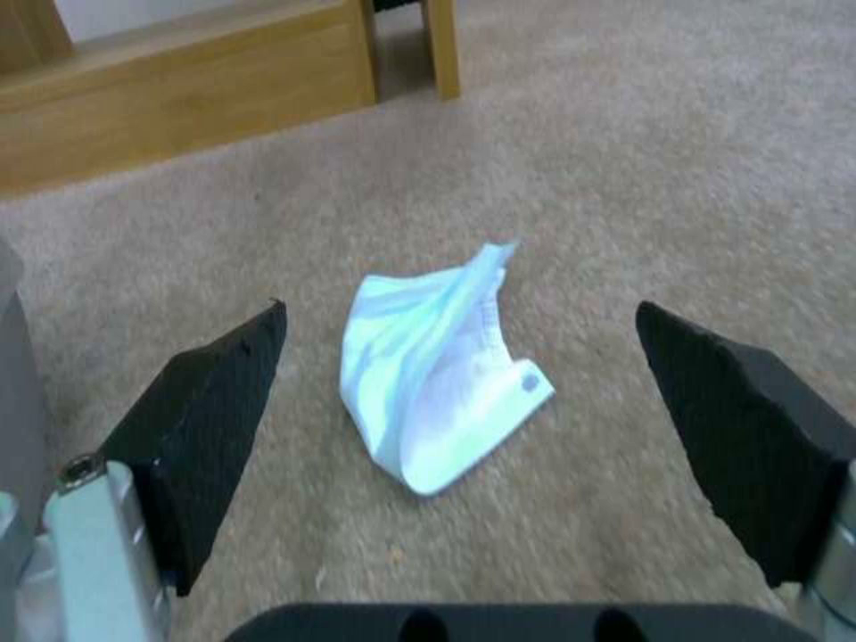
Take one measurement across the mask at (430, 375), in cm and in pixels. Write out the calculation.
Physical size ≈ 8.5 cm
Edges: (341, 399), (510, 355)
Size in pixels = √((510 - 341)² + (399 - 355)²) = 175 px
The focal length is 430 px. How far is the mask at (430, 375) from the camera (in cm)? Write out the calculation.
Distance from the camera = focal length × physical size / size in pixels = 430 × 8.5 / 175 = 20.9 cm
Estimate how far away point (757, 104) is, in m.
0.364
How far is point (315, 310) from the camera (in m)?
0.278
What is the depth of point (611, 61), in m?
0.502
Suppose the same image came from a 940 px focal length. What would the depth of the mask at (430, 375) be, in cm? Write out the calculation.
Distance from the camera = focal length × physical size / size in pixels = 940 × 8.5 / 175 = 45.7 cm
